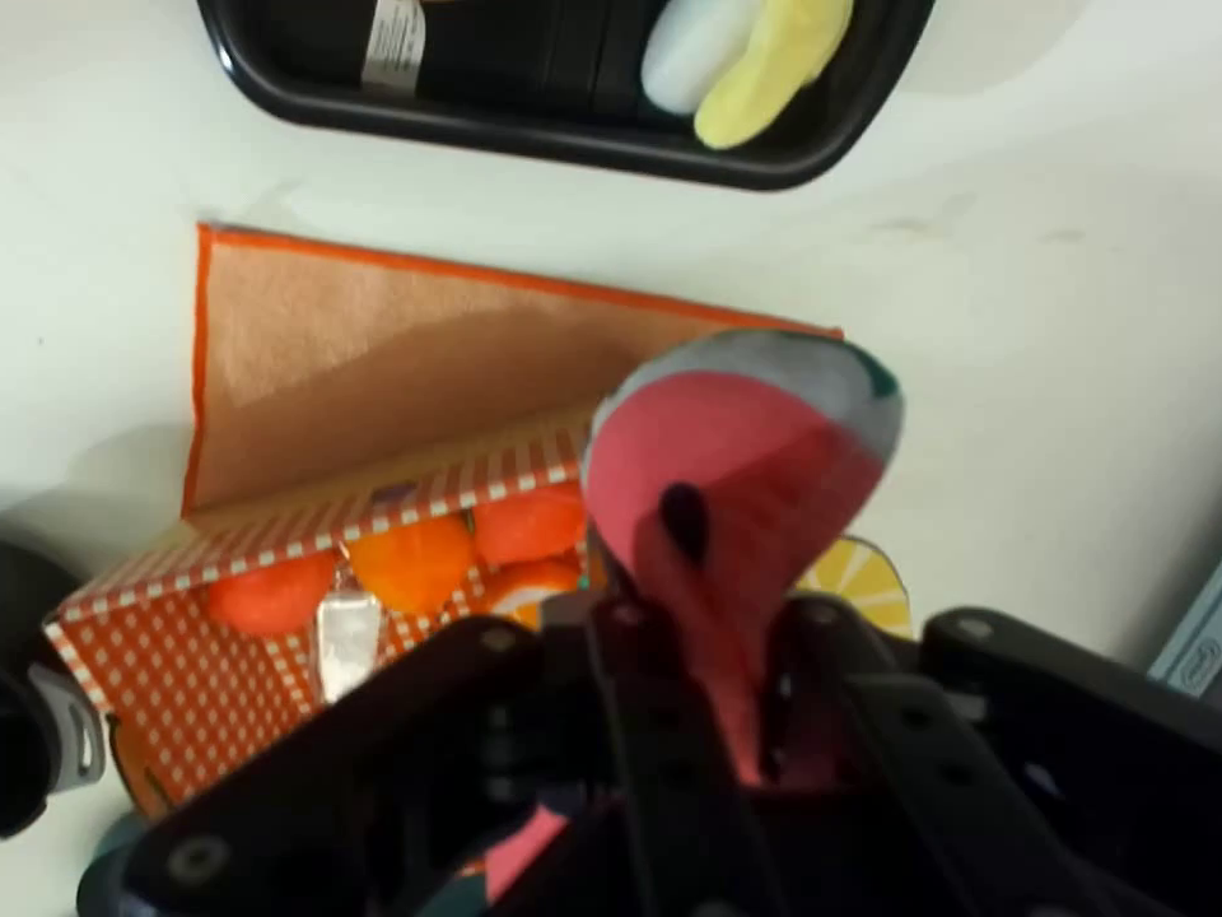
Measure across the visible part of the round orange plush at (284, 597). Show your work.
Physical span ≈ 5.1 cm
Endpoints: (214, 618), (332, 584)
Apparent span = sqrt((332 - 214)^2 + (618 - 584)^2) = 123 px
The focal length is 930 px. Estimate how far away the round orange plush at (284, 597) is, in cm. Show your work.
Distance = focal length * physical span / apparent span = 930 * 5.1 / 123 = 38.6 cm
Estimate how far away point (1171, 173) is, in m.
0.381
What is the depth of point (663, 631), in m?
0.125
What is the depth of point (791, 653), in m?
0.120
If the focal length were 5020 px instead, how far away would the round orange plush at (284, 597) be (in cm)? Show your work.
Distance = focal length * physical span / apparent span = 5020 * 5.1 / 123 = 208.1 cm
